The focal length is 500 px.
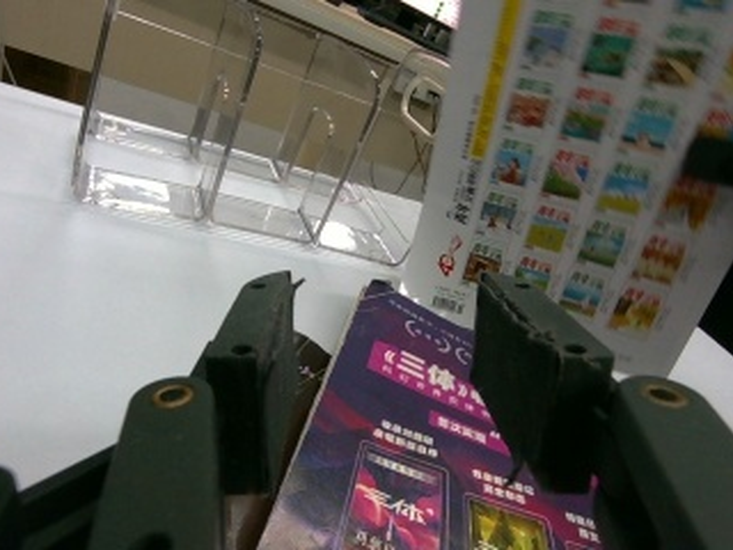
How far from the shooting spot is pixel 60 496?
58 mm

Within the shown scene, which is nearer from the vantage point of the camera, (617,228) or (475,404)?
(475,404)

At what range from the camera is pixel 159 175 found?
0.354m

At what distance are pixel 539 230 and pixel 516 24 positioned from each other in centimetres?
12.2

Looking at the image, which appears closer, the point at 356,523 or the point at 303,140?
the point at 356,523

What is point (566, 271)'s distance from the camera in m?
0.325

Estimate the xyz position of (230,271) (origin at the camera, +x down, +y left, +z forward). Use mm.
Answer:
(-2, 83, 299)

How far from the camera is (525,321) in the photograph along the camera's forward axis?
8.5cm

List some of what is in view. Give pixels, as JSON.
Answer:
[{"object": "clear acrylic divider rack", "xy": [239, 127]}]

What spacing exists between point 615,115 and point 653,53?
0.035m

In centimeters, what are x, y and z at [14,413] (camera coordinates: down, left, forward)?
(4.9, 12.5, 16.9)

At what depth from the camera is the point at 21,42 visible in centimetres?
127.9

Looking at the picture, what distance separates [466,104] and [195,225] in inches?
7.40

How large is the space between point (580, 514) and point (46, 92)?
76.40 inches

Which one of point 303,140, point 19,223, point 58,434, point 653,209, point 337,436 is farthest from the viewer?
point 303,140

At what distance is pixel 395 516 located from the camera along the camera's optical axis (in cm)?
18.4

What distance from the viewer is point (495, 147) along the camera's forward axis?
310 mm

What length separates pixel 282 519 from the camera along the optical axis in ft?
0.535
